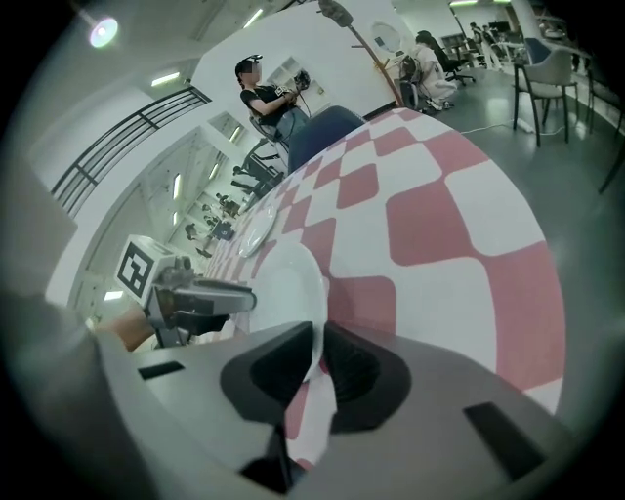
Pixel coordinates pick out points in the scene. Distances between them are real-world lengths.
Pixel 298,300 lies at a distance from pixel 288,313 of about 2.2 cm.
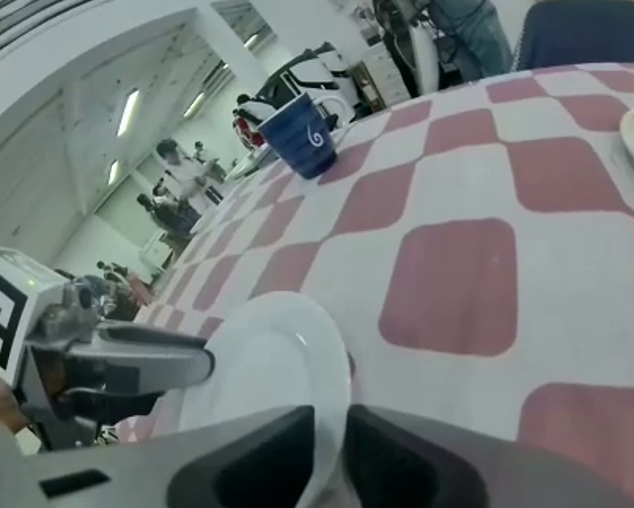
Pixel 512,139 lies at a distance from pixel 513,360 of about 17.9 cm.
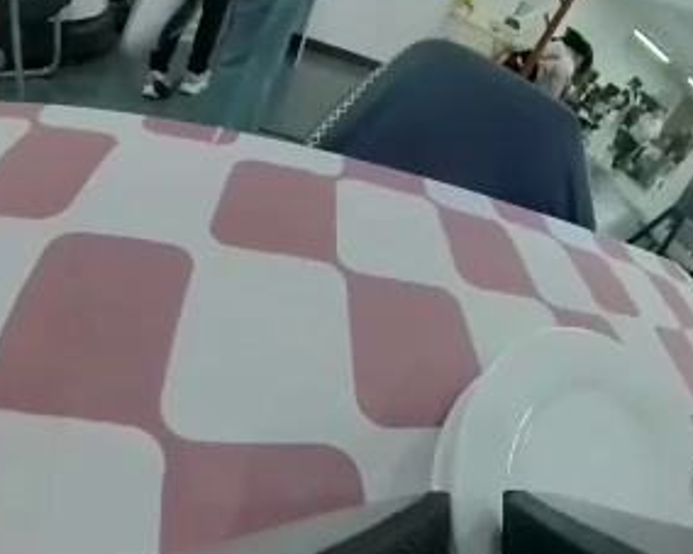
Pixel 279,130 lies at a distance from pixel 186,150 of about 175.9 cm.
